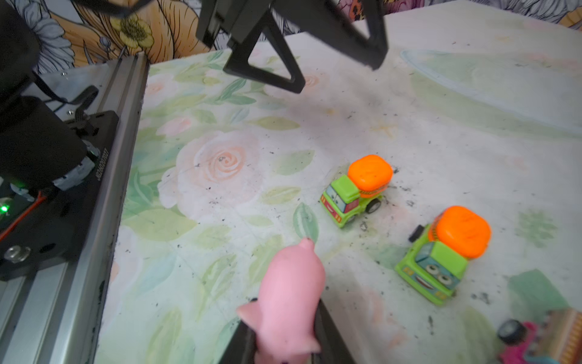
Tell me the distance from the viewpoint to the pink pig located at (290,296). No need to be exact.
Answer:
83 millimeters
Depth to the surface at (416,202), please. No need to be exact.
Answer:
169 millimeters
What's the camera depth reading for the surface at (60,319)? No need to be exact.
Answer:
137 millimeters
